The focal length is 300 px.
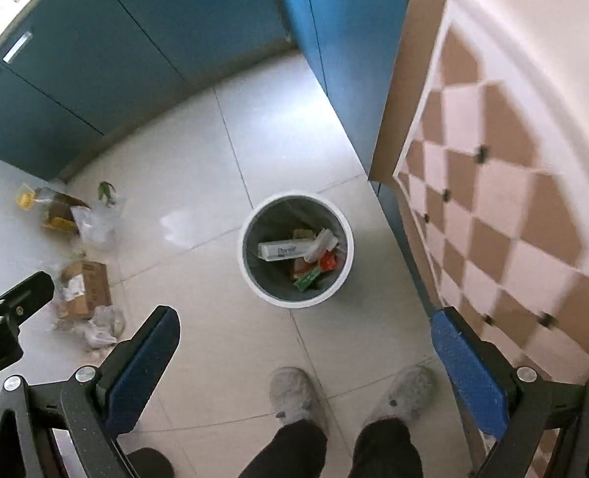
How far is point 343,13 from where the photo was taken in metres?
0.34

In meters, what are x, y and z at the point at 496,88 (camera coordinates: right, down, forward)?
(0.111, -0.081, 0.127)

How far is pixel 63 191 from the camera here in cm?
113.5

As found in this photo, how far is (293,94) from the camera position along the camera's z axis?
0.95m

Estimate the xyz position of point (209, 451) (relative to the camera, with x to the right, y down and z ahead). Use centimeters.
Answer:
(-29.5, 73.3, 83.9)

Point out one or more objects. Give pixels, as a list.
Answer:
- checkered brown-and-cream tabletop (529, 164)

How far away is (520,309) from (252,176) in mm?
859

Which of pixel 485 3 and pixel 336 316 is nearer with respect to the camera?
pixel 485 3

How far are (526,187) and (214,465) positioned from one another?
3.770 ft

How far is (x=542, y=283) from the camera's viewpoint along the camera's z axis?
0.14 metres

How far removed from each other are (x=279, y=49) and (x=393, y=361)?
42.95 inches

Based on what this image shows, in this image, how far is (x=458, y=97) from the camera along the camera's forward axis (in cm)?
16.9

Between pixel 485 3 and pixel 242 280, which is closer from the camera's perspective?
pixel 485 3

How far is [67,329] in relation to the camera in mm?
878

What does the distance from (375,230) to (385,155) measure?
49.3cm

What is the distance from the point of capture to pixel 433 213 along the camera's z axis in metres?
0.30

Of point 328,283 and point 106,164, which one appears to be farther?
point 106,164

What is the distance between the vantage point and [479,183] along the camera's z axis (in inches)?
7.37
